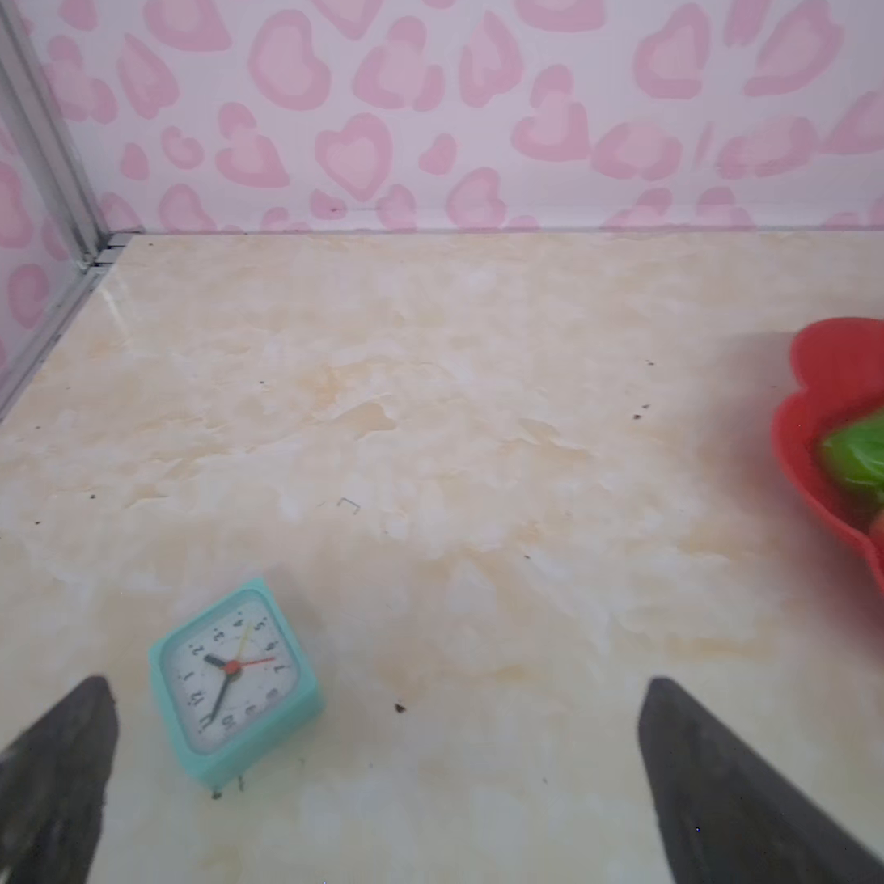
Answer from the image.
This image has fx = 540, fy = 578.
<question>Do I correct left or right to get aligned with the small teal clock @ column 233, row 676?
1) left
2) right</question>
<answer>1</answer>
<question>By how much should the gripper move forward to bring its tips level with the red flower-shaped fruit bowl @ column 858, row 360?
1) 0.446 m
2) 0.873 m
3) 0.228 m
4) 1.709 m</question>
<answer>3</answer>
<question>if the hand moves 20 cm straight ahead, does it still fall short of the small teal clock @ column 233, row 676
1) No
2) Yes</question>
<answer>1</answer>
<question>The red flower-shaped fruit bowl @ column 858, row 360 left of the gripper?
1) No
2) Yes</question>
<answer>1</answer>
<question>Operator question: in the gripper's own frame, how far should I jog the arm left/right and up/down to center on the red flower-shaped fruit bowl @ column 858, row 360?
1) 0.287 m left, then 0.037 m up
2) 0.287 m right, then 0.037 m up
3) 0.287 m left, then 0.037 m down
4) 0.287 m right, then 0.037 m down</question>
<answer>4</answer>
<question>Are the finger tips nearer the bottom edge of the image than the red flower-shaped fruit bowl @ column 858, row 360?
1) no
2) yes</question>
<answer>2</answer>
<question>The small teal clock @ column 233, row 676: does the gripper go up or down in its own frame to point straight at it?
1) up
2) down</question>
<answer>2</answer>
